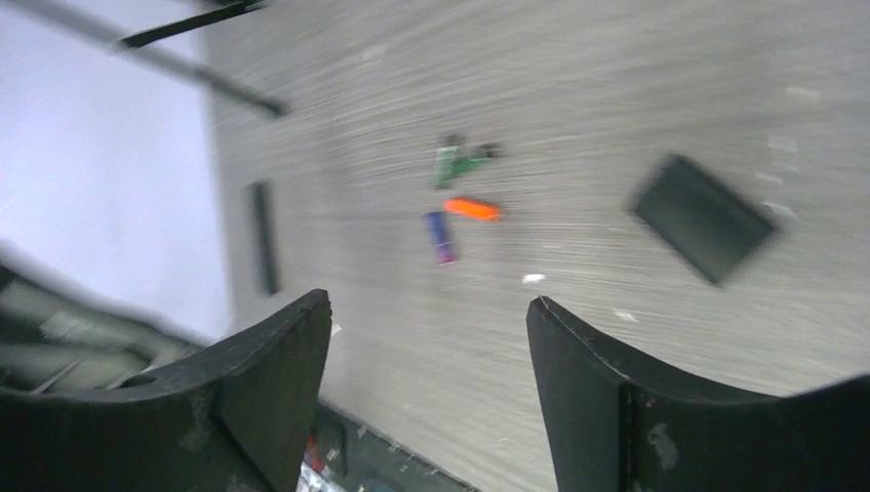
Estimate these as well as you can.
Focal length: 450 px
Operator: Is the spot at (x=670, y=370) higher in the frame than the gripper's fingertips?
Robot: No
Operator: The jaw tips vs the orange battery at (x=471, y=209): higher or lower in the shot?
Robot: Lower
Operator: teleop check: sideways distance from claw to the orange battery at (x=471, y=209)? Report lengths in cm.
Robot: Right: 2.8 centimeters
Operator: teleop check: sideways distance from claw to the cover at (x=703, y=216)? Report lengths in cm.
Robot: Right: 14.0 centimeters
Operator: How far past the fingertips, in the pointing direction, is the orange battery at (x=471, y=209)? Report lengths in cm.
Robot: 15.5 centimeters
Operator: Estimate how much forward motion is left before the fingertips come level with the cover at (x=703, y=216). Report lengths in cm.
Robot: 7.5 centimeters
